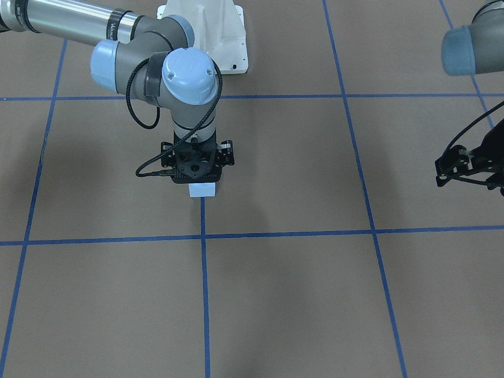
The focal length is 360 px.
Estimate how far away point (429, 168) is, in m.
0.936
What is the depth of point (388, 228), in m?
0.868
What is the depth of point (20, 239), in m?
0.814
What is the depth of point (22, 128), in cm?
92.7
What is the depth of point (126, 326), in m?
0.749
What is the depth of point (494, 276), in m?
0.827
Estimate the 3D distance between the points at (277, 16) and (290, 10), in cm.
4.8
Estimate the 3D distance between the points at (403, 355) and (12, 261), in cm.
85.5
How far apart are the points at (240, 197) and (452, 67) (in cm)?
49.5
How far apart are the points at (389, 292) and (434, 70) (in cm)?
69.5
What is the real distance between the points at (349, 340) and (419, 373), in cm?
15.0
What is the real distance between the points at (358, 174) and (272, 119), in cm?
26.7
